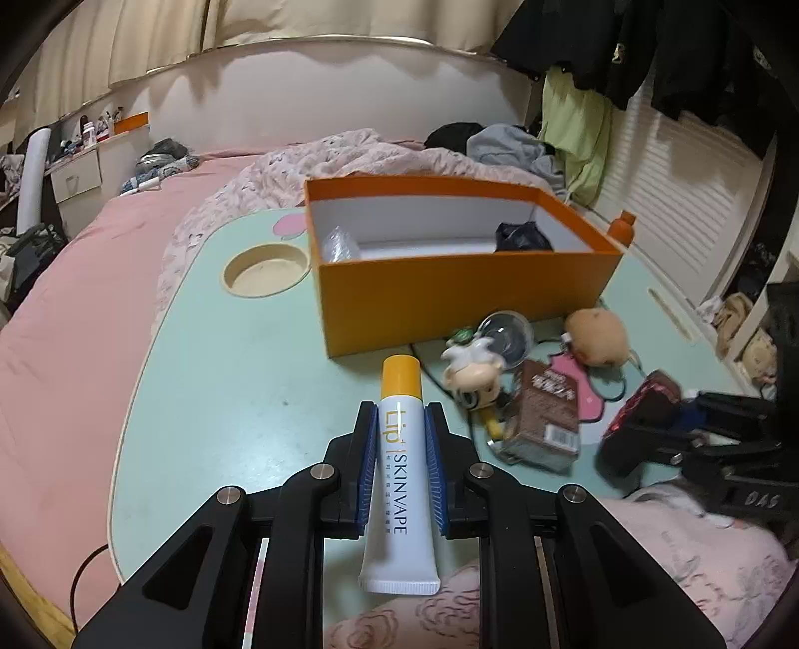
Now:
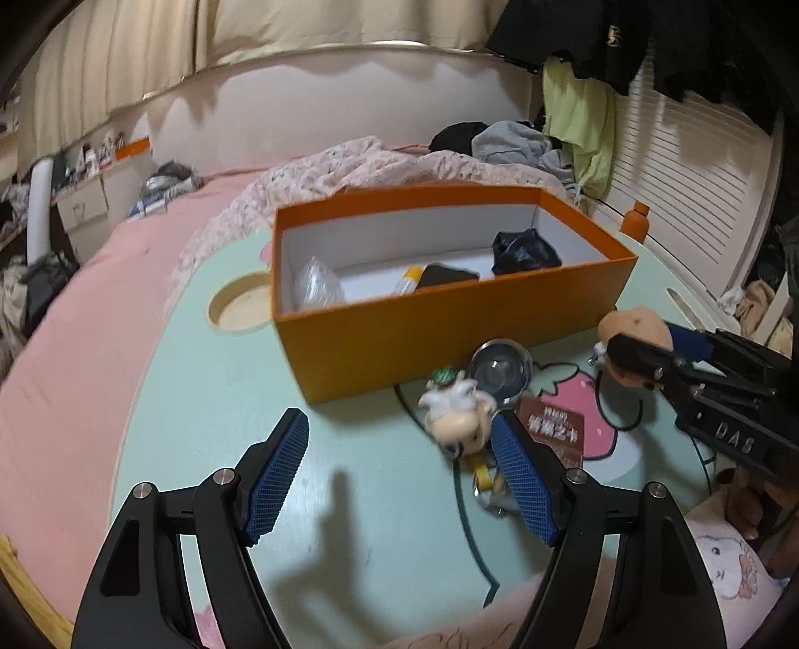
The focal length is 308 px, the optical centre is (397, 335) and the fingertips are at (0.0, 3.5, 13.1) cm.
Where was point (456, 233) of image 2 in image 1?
[458, 222]
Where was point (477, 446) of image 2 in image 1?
[491, 397]
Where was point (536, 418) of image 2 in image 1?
[539, 377]
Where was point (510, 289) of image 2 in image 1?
[513, 266]
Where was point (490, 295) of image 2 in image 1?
[496, 269]
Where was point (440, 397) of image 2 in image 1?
[462, 350]
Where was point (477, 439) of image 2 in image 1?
[491, 390]
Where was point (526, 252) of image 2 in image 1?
[526, 239]
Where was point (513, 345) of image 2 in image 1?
[517, 316]
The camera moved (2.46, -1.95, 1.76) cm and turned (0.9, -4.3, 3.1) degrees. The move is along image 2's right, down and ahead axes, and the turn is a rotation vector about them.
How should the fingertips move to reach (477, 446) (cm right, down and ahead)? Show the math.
In image 1: (491, 397)
Lens distortion: too large to triangulate
Depth by eye ≈ 13.1 cm
Right of the camera ≈ 3.6 cm
Down from the camera ≈ 5.1 cm
Offset = (right, down, depth) − fingertips = (3.6, 5.1, 13.1) − (0.0, 3.5, 13.1) = (3.6, 1.6, 0.0) cm
Between the fingers? maybe
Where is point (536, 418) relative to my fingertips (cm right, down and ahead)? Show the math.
In image 1: (539, 377)
Lens distortion: too large to triangulate
Depth by eye ≈ 13.6 cm
Right of the camera ≈ 6.8 cm
Down from the camera ≈ 4.1 cm
Offset = (right, down, depth) − fingertips = (6.8, 4.1, 13.6) − (0.0, 3.5, 13.1) = (6.8, 0.6, 0.5) cm
Between the fingers? no
